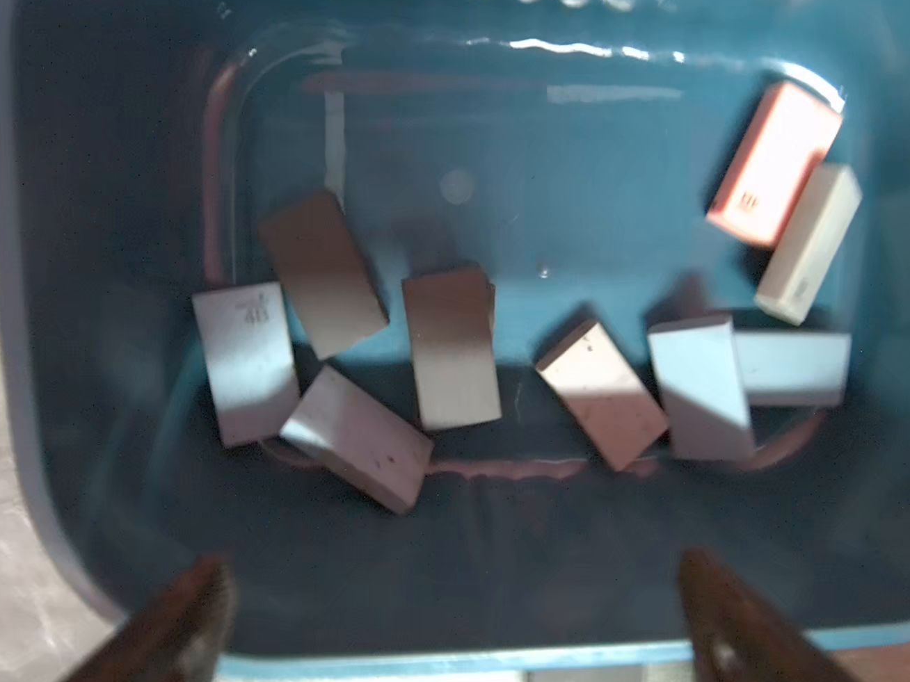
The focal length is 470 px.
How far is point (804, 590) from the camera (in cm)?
12.4
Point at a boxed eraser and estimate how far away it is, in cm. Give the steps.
Location: (452, 352)
Edges: (445, 270), (467, 425)
Apparent size = sqrt((467 - 445)^2 + (425 - 270)^2) = 157 px
True size ≈ 4.5 cm
Depth = focal length * true size / apparent size = 470 * 4.5 / 157 = 13.5 cm
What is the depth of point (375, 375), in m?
0.158
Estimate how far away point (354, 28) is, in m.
0.140
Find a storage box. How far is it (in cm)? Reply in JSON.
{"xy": [7, 299], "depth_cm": 8.6}
